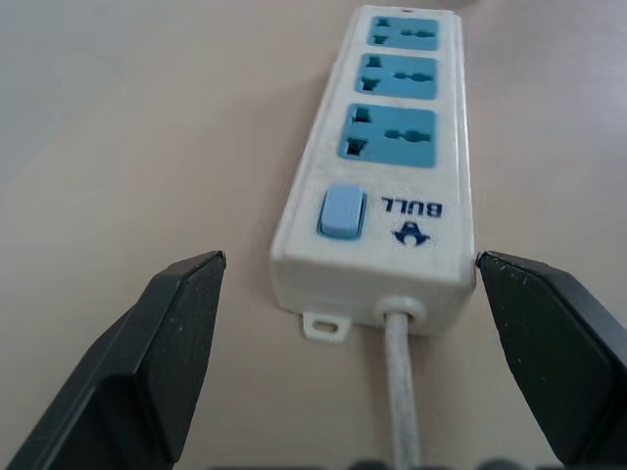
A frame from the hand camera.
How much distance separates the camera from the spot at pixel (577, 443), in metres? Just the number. 0.066
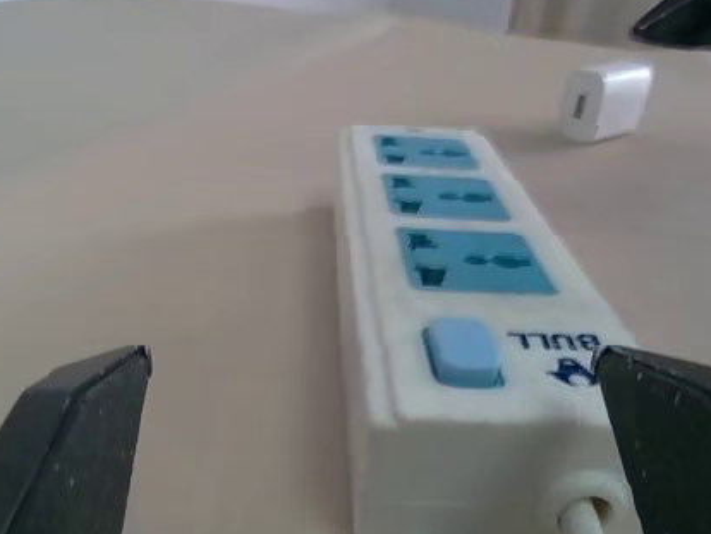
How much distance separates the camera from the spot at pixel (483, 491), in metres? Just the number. 0.123
